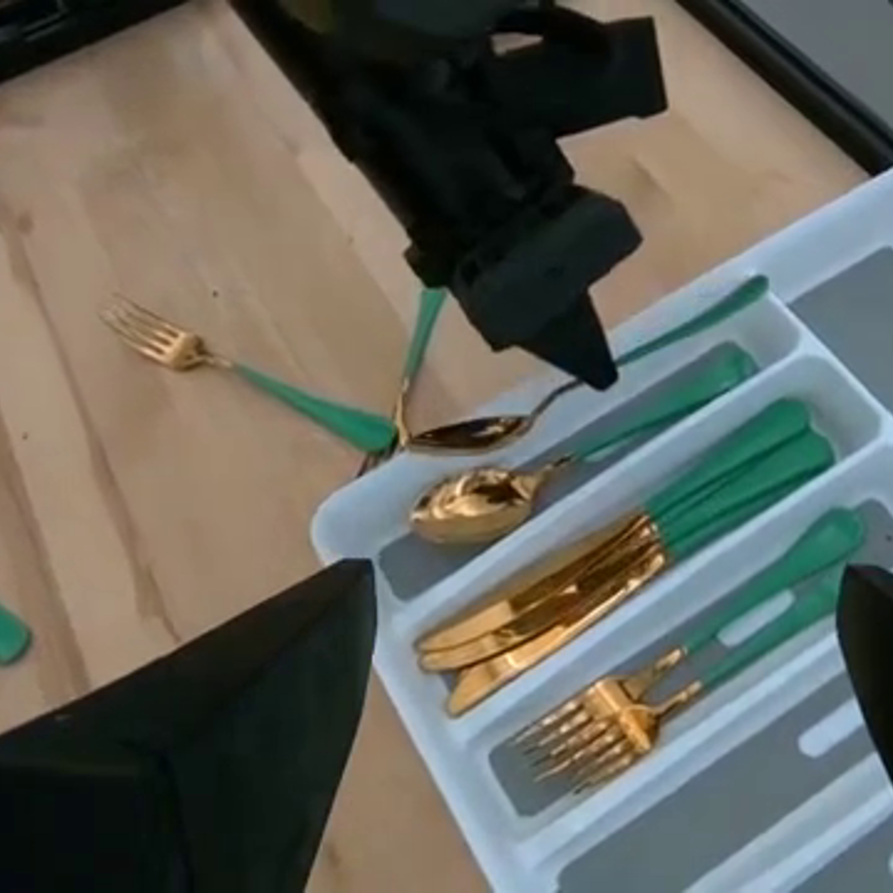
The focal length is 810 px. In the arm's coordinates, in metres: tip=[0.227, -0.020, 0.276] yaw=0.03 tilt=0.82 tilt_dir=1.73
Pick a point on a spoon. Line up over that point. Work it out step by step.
Spoon: at (479, 507)
Spot straight below the gripper: (642, 760)
Error right in the picture ≈ -0.073 m
Error up in the picture ≈ 0.114 m
Picture right, in the arm's axes = (cos(yaw), sin(yaw)) = (cos(0.03), sin(0.03)) = (1.000, 0.030)
Picture up, in the arm's axes = (-sin(yaw), cos(yaw)) = (-0.030, 1.000)
Move = error right × picture right + error up × picture up = -0.073 × (1.000, 0.030) + 0.114 × (-0.030, 1.000) = (-0.076, 0.112) m
Target = tip + move = (0.227, -0.020) + (-0.076, 0.112) = (0.151, 0.092) m
Distance to move = √((-0.076)² + 0.112²) = 0.135 m
Lined up before the move (within 0.02 m)? 0.135 ≥ 0.02, so no
